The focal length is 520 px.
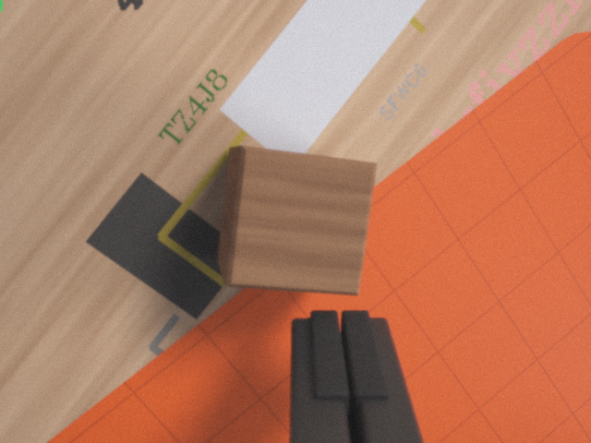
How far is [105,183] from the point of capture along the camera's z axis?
0.134m

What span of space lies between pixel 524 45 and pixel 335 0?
5.8cm

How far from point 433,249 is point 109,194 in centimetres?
9.3

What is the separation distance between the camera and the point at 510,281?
163 mm

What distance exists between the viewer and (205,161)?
13.9cm

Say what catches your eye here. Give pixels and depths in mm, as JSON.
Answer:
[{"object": "cube", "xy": [295, 221], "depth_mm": 114}]

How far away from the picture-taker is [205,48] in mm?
135

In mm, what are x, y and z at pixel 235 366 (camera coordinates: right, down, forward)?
(-17, 41, 147)

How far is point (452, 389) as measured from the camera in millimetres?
163

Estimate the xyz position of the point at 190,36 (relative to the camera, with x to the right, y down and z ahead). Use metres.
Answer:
(-0.027, -0.047, 0.134)

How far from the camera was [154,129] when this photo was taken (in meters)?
0.135

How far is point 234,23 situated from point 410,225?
7.4 cm

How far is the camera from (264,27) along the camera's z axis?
138 millimetres

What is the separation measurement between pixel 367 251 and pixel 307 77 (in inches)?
2.04

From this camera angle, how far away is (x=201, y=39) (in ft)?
0.442
